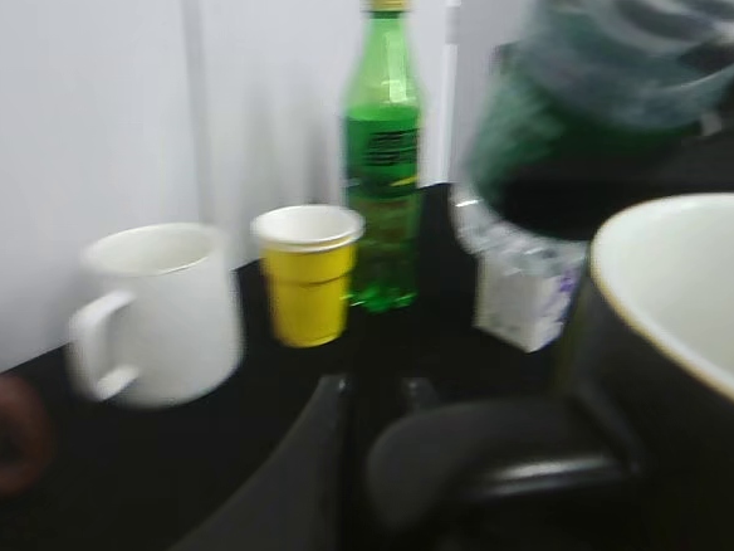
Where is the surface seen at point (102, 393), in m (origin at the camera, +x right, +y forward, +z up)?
(-0.142, 0.334, -0.063)

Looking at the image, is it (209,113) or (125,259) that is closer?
(125,259)

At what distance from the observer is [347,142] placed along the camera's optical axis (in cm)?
44.8

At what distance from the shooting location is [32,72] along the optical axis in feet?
1.243

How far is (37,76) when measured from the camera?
38.2 centimetres

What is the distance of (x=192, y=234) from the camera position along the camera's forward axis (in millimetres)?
412

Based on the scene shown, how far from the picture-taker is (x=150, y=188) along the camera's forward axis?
1.540ft

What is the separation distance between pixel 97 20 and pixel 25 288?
0.600ft

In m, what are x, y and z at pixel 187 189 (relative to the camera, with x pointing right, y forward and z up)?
(-0.145, 0.499, 0.070)

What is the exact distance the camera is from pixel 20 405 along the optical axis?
27.7 cm

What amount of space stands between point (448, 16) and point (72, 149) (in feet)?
1.772

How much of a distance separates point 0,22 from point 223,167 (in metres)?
0.199

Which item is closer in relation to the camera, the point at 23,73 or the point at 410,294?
the point at 23,73

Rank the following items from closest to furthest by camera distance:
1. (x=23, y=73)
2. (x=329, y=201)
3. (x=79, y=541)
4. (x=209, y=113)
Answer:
(x=79, y=541)
(x=23, y=73)
(x=209, y=113)
(x=329, y=201)

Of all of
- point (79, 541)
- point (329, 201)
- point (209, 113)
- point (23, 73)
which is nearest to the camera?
point (79, 541)

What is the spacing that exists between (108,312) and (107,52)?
0.194 meters

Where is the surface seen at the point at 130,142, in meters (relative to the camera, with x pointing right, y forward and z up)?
(-0.172, 0.446, 0.096)

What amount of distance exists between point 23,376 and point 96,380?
10.4 centimetres

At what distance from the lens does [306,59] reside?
0.577 meters

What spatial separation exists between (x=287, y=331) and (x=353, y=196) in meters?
0.112

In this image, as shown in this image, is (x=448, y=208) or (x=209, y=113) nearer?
(x=209, y=113)

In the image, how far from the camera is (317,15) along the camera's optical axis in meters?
0.576

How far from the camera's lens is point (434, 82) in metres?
0.803
